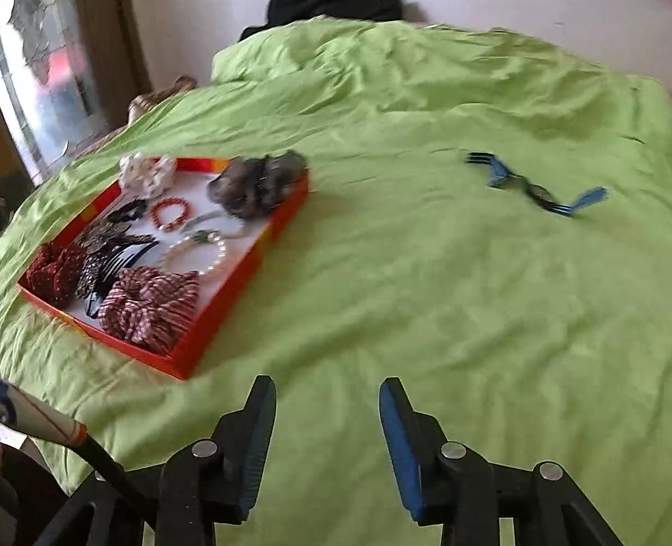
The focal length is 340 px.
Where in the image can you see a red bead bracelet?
(170,211)

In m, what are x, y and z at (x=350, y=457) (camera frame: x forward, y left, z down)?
(0.169, -0.009, 0.104)

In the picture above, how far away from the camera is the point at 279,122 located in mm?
540

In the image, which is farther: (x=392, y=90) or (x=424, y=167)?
(x=392, y=90)

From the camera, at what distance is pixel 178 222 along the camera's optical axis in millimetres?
334

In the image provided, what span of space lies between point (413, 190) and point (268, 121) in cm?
32.3

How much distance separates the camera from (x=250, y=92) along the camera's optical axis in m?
0.566

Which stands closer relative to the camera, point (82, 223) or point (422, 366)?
point (422, 366)

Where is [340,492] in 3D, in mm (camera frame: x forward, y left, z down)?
(154, -3, 119)

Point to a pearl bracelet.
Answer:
[196, 254]

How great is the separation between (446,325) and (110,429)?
0.255 meters

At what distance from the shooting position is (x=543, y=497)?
0.053m

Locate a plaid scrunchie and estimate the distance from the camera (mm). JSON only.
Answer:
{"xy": [152, 304], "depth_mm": 223}

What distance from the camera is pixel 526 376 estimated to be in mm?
201

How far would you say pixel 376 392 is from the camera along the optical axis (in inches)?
7.83

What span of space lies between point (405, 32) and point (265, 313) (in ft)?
1.970

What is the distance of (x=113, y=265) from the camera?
249 millimetres

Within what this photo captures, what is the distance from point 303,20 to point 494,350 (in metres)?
0.762

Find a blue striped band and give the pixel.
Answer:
(533, 187)

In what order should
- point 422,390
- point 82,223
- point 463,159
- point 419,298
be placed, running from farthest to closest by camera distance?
point 463,159
point 82,223
point 419,298
point 422,390

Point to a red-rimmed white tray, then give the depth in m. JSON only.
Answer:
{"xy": [245, 277], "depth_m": 0.270}

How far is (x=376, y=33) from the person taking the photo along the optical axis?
0.543 meters

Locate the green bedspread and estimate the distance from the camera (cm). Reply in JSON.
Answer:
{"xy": [495, 304], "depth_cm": 25.3}
